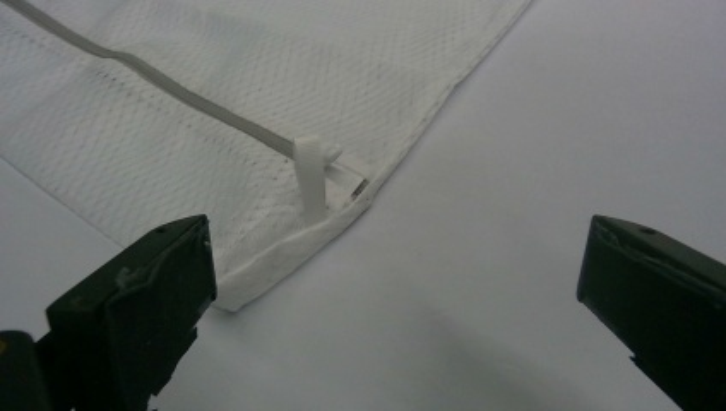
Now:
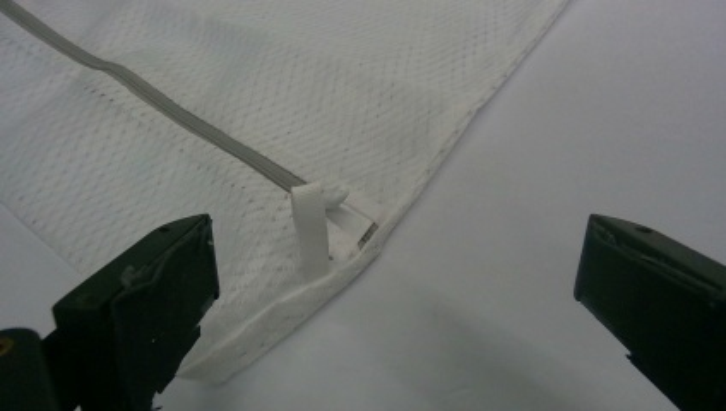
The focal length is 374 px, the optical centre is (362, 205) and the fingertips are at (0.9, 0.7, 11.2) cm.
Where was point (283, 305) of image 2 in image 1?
[287, 244]
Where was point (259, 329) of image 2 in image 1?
[266, 264]
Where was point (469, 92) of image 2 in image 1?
[448, 71]
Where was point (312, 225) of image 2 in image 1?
[312, 173]
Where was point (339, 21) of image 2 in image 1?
[331, 12]
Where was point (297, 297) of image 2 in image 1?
[298, 238]
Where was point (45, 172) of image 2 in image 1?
[64, 146]
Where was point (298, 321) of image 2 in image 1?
[300, 260]
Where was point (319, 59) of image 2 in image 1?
[313, 45]
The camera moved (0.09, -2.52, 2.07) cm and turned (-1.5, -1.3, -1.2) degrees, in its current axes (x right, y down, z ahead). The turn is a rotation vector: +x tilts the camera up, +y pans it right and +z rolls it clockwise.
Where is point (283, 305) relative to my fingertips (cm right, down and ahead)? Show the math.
In image 1: (287, 244)
Lens distortion: small
Without the rotation = (287, 244) rotated by (1.5, 1.3, 1.2) degrees = (295, 233)
Shift in y = 233 − 305 = -72 px
Pixels from centre = 233 − 205 = 28 px
Depth = (focal length × move down − pixels from centre × move ahead) / shift = (374 × (-2.52) − 28 × 2.07) / (-72) = (-942.48 − 57.96) / (-72) = -1000.44 / (-72) = 13.9 cm
Right of the camera = (x − centre x) × depth / focal length = (283 − 362) × 13.9 / 374 = -2.9 cm
Down from the camera = (y − centre y) × depth / focal length = (305 − 205) × 13.9 / 374 = 3.7 cm
From the fingertips = (right, down, depth) − fingertips = (-2.9, 3.7, 13.9) − (0.9, 0.7, 11.2) = (-3.8, 3.0, 2.7) cm
Between the fingers? no
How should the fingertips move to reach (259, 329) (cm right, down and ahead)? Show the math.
In image 1: (266, 264)
Lens distortion: small
Without the rotation = (266, 264) rotated by (1.5, 1.3, 1.2) degrees = (274, 252)
Shift in y = 252 − 329 = -77 px
Pixels from centre = 252 − 205 = 47 px
Depth = (focal length × move down − pixels from centre × move ahead) / shift = (374 × (-2.52) − 47 × 2.07) / (-77) = (-942.48 − 97.29) / (-77) = -1039.77 / (-77) = 13.5 cm
Right of the camera = (x − centre x) × depth / focal length = (259 − 362) × 13.5 / 374 = -3.7 cm
Down from the camera = (y − centre y) × depth / focal length = (329 − 205) × 13.5 / 374 = 4.5 cm
From the fingertips = (right, down, depth) − fingertips = (-3.7, 4.5, 13.5) − (0.9, 0.7, 11.2) = (-4.6, 3.8, 2.3) cm
Between the fingers? no
